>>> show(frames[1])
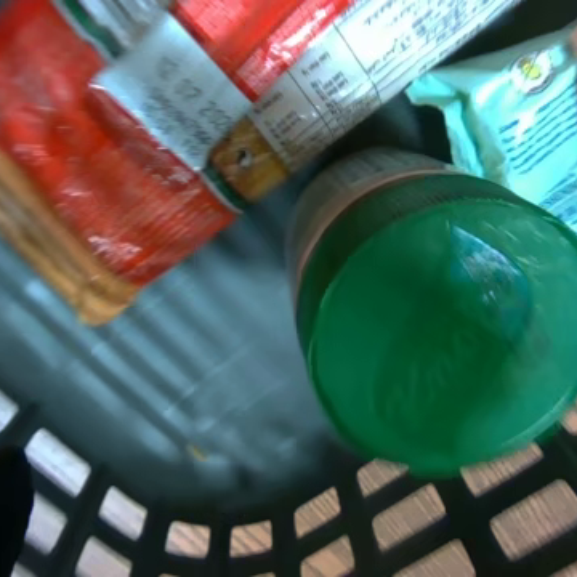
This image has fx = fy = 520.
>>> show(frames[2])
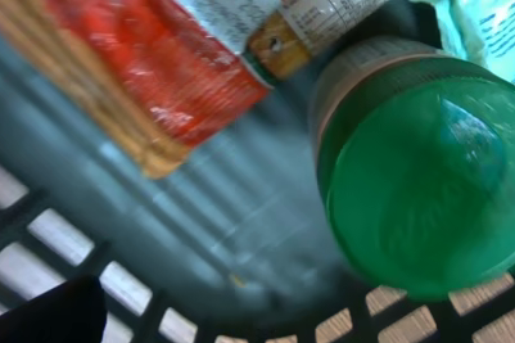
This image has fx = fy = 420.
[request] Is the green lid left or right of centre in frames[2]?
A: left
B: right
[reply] B: right
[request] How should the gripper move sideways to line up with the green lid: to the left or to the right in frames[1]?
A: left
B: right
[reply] B: right
